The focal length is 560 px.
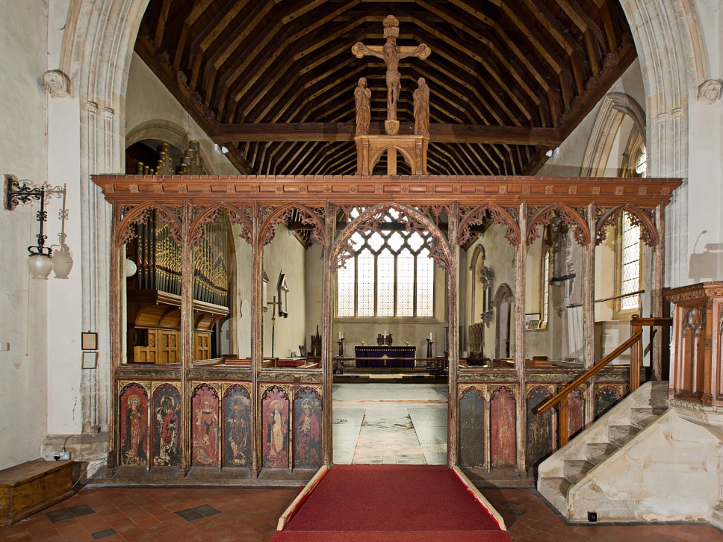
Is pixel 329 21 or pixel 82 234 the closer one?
pixel 82 234

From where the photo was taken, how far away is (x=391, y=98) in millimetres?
5446

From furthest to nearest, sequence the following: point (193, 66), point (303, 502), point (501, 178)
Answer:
point (193, 66), point (501, 178), point (303, 502)

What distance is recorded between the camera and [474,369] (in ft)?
17.0

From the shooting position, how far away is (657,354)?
5.07 meters

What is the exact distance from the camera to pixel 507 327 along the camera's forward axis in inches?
567

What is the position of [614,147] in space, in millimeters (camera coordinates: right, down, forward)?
(3821, -1868, 8478)

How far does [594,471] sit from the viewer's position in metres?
4.11

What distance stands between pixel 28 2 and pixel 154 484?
14.6 ft

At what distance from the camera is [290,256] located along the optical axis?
16917mm

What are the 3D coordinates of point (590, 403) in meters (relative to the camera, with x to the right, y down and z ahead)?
(2.07, 1.20, 5.07)

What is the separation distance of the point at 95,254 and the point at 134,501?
2.22 meters

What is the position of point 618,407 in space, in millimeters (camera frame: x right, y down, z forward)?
(2162, 1152, 4713)

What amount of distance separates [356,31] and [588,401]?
24.6 ft

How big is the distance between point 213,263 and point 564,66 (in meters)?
6.28

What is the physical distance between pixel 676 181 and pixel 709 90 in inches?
33.0

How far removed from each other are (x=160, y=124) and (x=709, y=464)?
23.6ft

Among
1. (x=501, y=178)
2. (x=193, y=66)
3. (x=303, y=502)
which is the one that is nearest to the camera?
(x=303, y=502)

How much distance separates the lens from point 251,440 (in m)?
5.16

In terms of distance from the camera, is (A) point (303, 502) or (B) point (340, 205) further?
(B) point (340, 205)

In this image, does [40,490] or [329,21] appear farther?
[329,21]

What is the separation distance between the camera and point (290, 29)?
883 cm

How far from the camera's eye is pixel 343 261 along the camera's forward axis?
5295 millimetres
